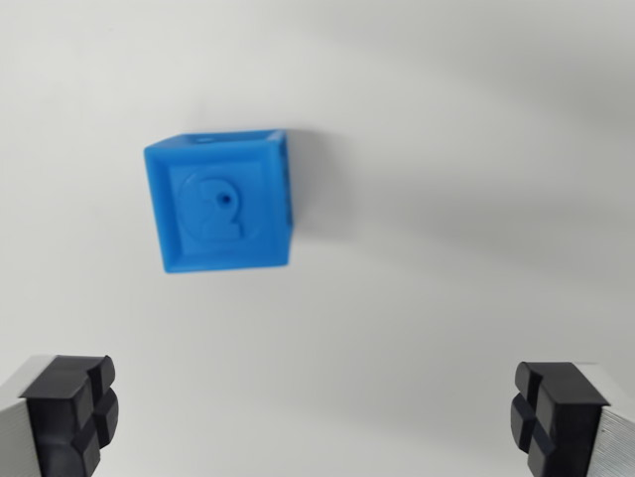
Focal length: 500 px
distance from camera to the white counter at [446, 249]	26.9 centimeters
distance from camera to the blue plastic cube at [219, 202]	21.3 centimeters
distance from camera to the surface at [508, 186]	26.0 centimeters
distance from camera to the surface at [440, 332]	28.2 centimeters
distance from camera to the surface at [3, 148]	25.8 centimeters
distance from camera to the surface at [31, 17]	24.1 centimeters
